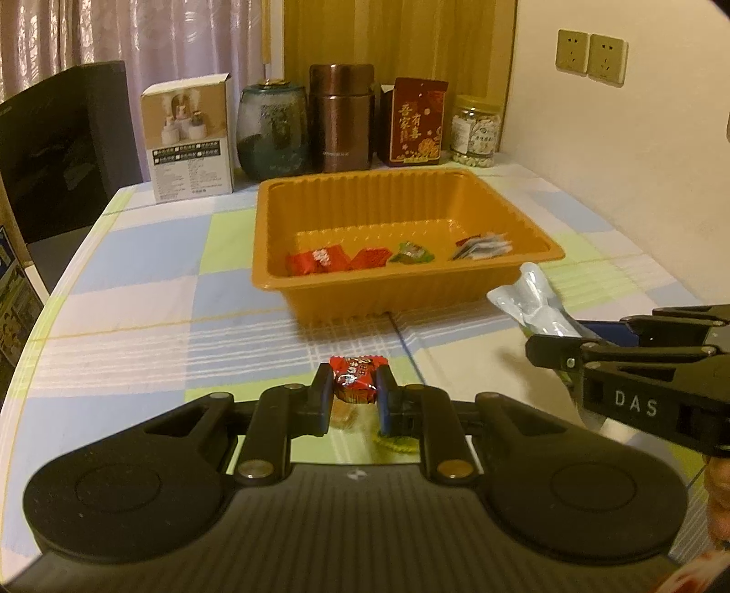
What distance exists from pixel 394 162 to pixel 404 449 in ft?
1.69

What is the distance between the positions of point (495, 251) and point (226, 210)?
0.36 m

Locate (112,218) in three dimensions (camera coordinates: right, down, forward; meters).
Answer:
(-0.394, -0.112, 0.439)

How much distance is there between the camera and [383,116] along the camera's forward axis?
1.845 feet

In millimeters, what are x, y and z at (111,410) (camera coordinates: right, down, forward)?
(-188, 93, 199)

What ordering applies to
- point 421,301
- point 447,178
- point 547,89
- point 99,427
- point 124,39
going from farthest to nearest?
point 124,39, point 547,89, point 447,178, point 421,301, point 99,427

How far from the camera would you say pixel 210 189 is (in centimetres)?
48.7

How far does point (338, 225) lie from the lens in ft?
1.36

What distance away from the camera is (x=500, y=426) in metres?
0.07

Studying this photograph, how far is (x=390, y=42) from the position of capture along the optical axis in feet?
1.72

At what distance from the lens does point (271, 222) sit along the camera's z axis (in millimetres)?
317

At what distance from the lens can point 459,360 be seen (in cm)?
26.0

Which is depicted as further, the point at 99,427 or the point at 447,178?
the point at 447,178

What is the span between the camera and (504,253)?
10.33 inches

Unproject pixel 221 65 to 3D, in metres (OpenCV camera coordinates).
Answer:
(-0.533, -0.879, 1.061)

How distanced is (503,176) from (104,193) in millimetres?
854

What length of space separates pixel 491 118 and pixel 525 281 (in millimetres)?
528

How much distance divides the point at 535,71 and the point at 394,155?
1.280 ft

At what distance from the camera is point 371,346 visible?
0.895ft

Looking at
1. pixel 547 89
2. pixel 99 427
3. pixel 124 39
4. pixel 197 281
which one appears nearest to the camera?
pixel 99 427

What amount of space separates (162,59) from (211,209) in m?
1.13

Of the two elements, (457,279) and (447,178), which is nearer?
(457,279)

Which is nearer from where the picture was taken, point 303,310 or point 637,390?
point 637,390
